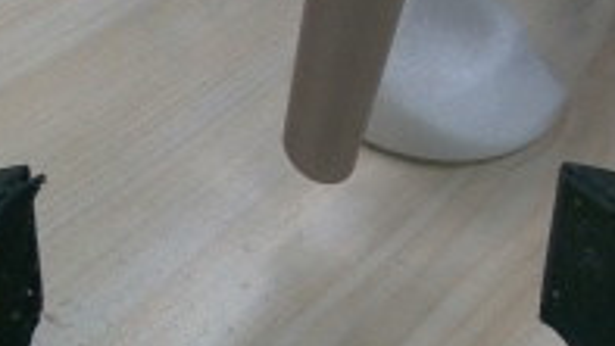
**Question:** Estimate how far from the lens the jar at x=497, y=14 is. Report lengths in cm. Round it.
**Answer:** The range from the camera to the jar at x=497, y=14 is 15 centimetres.

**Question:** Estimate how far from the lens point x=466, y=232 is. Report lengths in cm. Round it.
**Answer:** The range from the camera to point x=466, y=232 is 17 centimetres.

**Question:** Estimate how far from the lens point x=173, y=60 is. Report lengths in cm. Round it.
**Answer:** The range from the camera to point x=173, y=60 is 20 centimetres.

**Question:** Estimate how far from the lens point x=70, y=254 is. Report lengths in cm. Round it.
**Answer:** The range from the camera to point x=70, y=254 is 16 centimetres.

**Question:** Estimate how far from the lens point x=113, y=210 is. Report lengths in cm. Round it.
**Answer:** The range from the camera to point x=113, y=210 is 17 centimetres.

